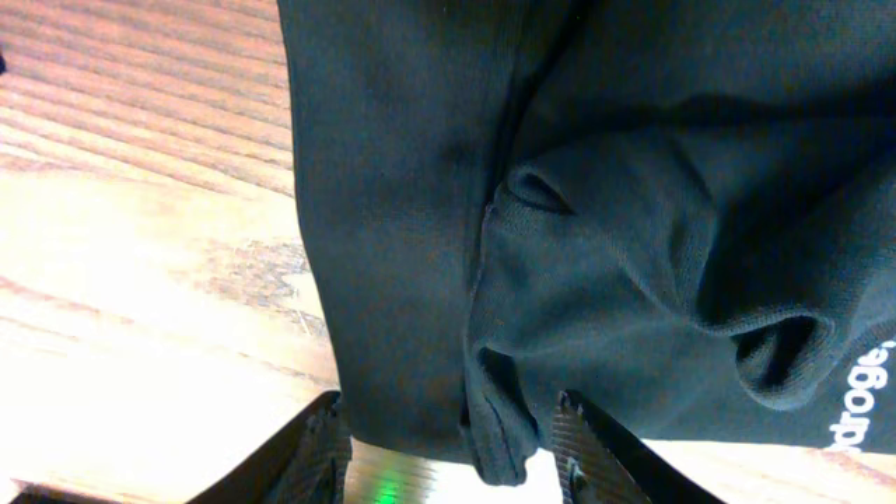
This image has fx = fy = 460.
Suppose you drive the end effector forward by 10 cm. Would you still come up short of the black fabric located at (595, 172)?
no
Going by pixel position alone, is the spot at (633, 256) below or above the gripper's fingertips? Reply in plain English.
In the picture, the spot at (633, 256) is above the gripper's fingertips.
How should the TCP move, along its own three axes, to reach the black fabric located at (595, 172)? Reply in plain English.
Measured from the fingertips in the gripper frame, the black fabric located at (595, 172) lies 4.1 cm to the right, 3.7 cm up and 5.2 cm forward.
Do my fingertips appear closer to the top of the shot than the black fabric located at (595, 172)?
No.
